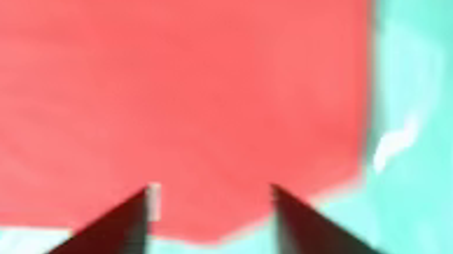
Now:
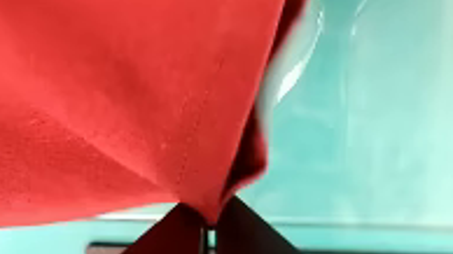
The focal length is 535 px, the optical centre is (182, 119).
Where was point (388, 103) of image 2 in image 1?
out of view
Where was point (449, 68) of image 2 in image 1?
out of view
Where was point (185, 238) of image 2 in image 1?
on the gripper
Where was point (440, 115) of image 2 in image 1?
out of view
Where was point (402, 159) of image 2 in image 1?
out of view
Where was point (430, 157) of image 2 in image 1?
out of view
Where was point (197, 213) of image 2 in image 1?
on the gripper
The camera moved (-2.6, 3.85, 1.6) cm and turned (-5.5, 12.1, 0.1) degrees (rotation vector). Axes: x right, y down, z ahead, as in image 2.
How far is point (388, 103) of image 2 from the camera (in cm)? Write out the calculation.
Same point in image 1: out of view, so can't triangulate
Estimated depth ~ 27.1 cm
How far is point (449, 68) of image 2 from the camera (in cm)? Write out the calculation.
Same point in image 1: out of view, so can't triangulate
Estimated depth ~ 25.6 cm
